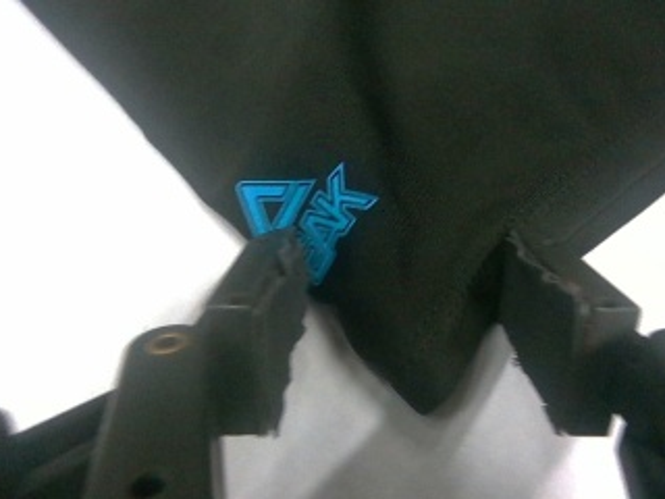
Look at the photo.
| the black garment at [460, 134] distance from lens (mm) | 104 |
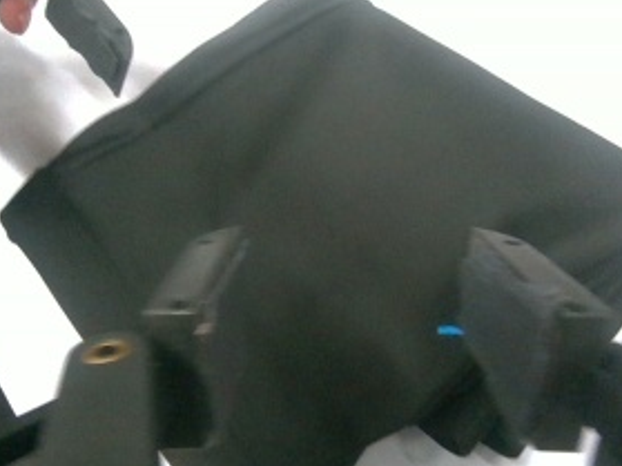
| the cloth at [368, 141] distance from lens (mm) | 203 |
